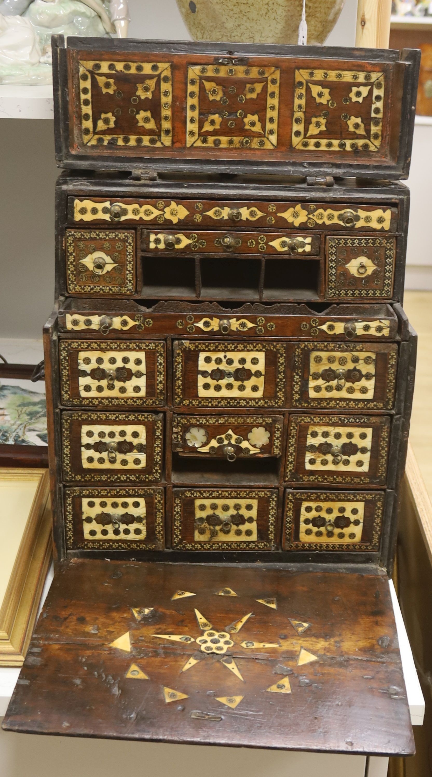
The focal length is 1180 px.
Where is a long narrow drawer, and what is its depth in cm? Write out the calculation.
Position in the image: (231, 214)
Edge pixels: (68, 209), (397, 216)
Size in pixels = √((397 - 68)² + (216 - 209)²) = 329 px
True size ≈ 39.7 cm
Depth = focal length × true size / size in pixels = 1180 × 39.7 / 329 = 142.4 cm
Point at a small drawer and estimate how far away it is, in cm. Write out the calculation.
Position in the image: (230, 242)
Edge pixels: (141, 241), (319, 244)
Size in pixels = √((319 - 141)² + (244 - 241)²) = 178 px
True size ≈ 21.6 cm
Depth = focal length × true size / size in pixels = 1180 × 21.6 / 178 = 143.2 cm
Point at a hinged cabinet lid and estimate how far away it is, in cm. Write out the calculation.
Position in the image: (217, 658)
Edge pixels: (28, 652), (401, 667)
Size in pixels = √((401 - 28)² + (667 - 652)²) = 373 px
True size ≈ 44.2 cm
Depth = focal length × true size / size in pixels = 1180 × 44.2 / 373 = 139.8 cm
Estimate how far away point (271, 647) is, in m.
1.410
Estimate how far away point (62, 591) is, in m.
1.493
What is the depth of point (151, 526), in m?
1.542
